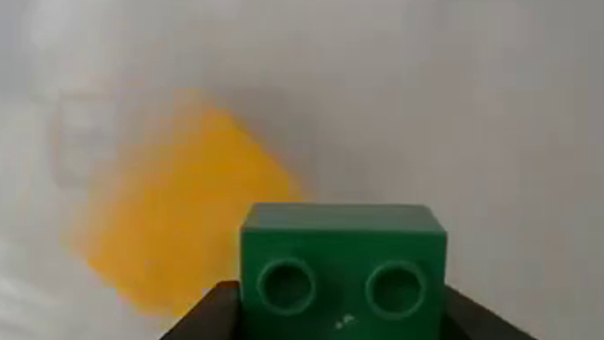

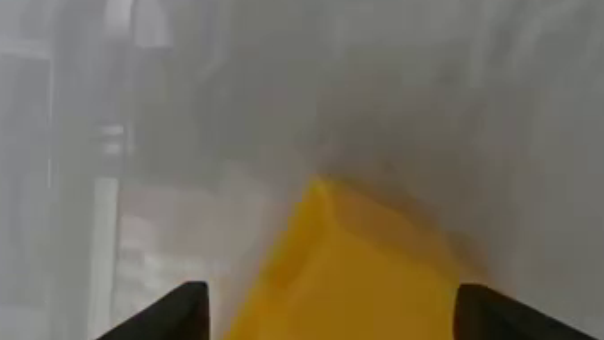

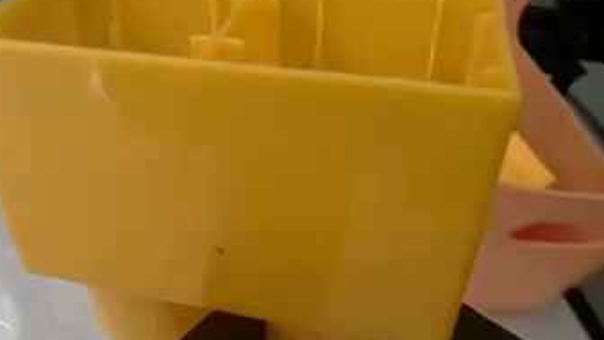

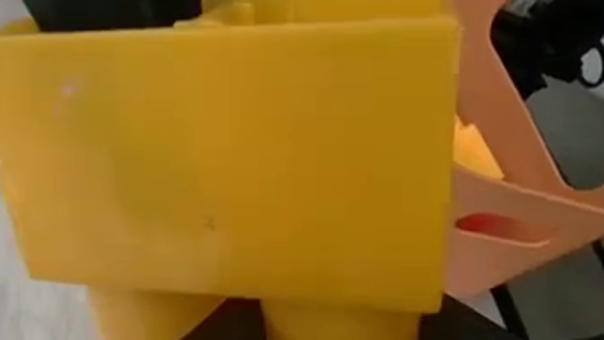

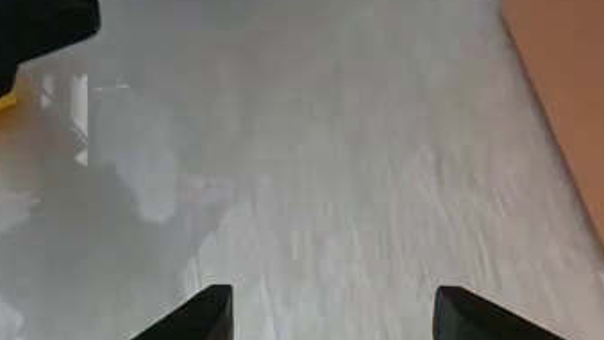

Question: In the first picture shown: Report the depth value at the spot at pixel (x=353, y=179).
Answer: Somewhere near 22.0 cm.

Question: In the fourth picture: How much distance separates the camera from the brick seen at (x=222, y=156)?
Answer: Maybe 6.9 cm.

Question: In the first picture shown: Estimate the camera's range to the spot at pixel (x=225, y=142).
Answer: 17.4 cm, roughly.

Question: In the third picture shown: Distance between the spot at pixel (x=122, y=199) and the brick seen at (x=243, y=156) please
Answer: ~1.8 cm

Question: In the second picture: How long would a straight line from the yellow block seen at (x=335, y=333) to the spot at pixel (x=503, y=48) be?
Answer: The distance is about 7.7 cm.

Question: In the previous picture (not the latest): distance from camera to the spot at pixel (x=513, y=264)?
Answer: Around 31.7 cm.

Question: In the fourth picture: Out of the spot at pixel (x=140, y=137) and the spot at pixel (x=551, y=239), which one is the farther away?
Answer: The spot at pixel (x=551, y=239).

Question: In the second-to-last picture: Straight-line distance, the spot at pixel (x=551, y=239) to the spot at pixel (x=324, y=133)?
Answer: It's about 26.5 cm.

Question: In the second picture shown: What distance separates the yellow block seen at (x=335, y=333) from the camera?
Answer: 12.0 cm, roughly.

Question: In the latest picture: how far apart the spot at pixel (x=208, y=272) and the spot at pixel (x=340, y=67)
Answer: Roughly 15.1 cm in a straight line.

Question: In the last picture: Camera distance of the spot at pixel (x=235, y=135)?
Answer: That's 31.5 cm.

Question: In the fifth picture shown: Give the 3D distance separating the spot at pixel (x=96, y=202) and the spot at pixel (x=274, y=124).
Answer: About 10.3 cm.

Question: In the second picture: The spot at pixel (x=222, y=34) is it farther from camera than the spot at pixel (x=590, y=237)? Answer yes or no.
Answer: No.

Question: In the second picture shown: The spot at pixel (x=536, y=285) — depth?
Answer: Close to 16.1 cm.

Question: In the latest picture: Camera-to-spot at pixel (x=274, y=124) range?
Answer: I'd say 32.1 cm.

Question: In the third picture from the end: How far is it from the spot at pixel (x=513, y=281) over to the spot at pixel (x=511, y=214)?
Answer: My estimate is 7.1 cm.

